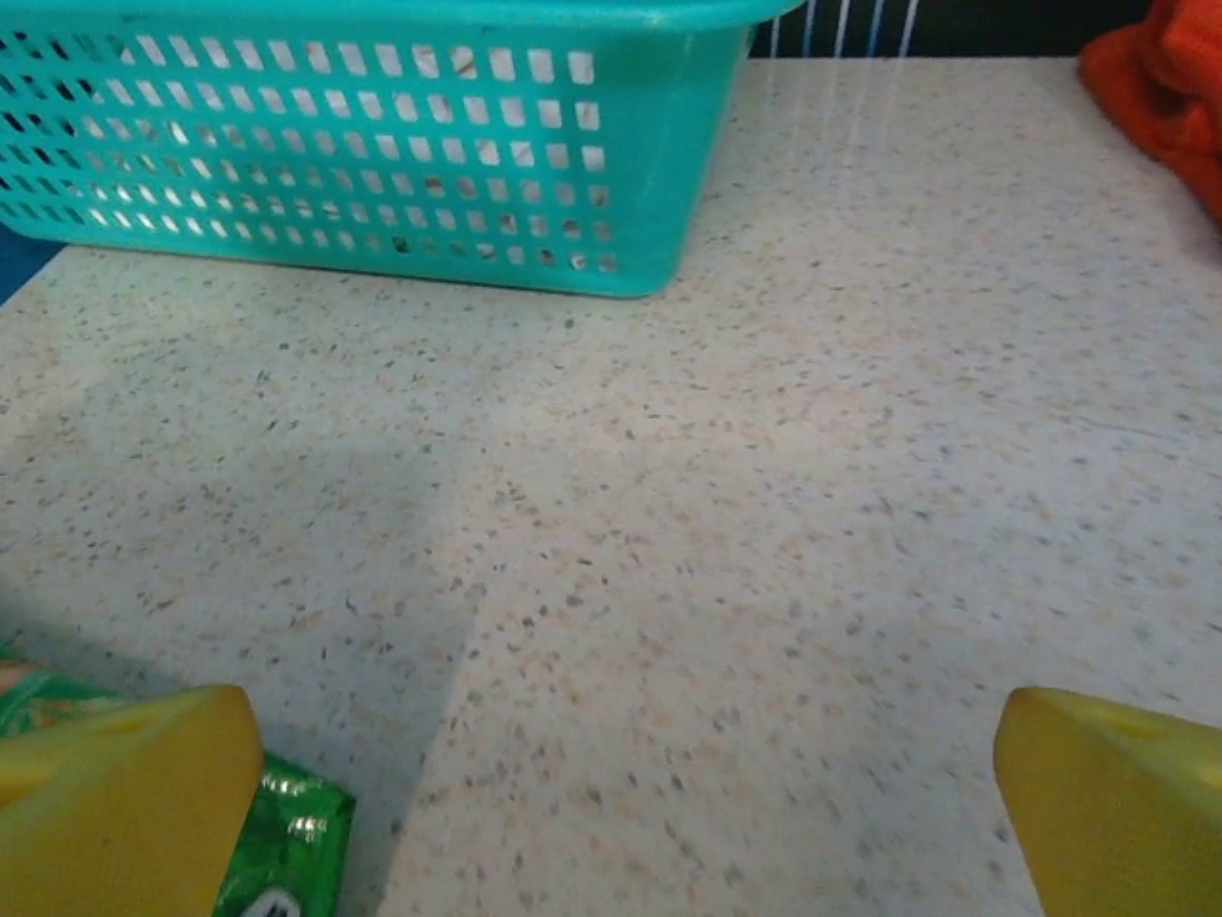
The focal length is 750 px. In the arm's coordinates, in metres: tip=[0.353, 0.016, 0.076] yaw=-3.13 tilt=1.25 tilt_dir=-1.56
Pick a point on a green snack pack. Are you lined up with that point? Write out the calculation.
Green snack pack: pixel (285, 853)
Spot straight below the gripper: (628, 881)
Gap right in the image: about -0.064 m
Gap up in the image: about 0.002 m
Image right, in the arm's axes = (cos(yaw), sin(yaw)) = (cos(-3.13), sin(-3.13)) = (-1.000, -0.012)
Image up, in the arm's axes = (-sin(yaw), cos(yaw)) = (0.012, -1.000)
Move = gap right * image right + gap up * image up = -0.064 * (-1.000, -0.012) + 0.002 * (0.012, -1.000) = (0.064, -0.001) m
Target = tip + move = (0.353, 0.016) + (0.064, -0.001) = (0.417, 0.015) m
Distance to move = sqrt(0.064^2 + (-0.001)^2) = 0.064 m
Lined up (within 0.02 m)? 0.064 >= 0.02, so no
